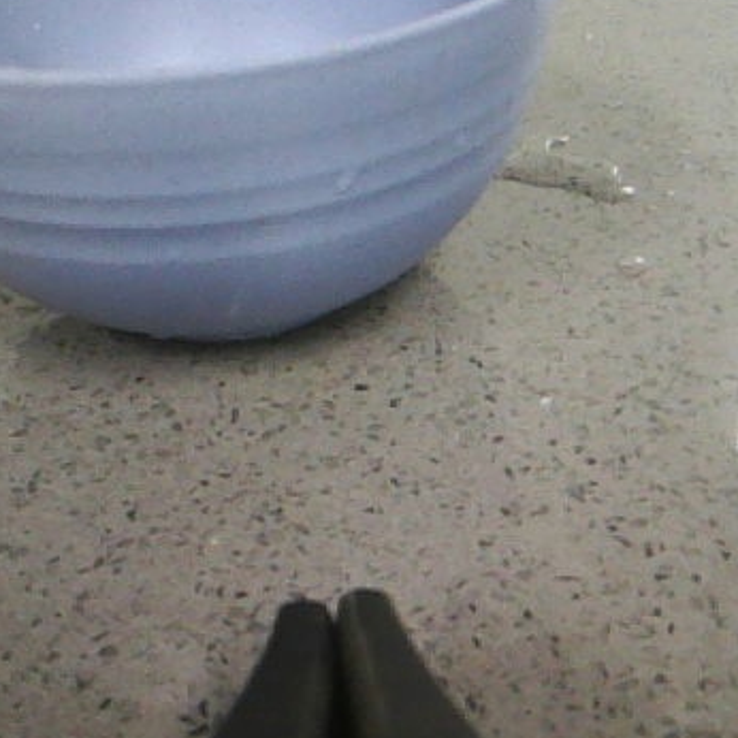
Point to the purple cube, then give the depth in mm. I can't spot any purple cube.
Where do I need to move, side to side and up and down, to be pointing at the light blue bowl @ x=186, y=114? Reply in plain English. The lateral and vertical move bringing the gripper in line with the light blue bowl @ x=186, y=114 is 23 mm to the left and 55 mm up.
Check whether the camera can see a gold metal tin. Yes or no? No
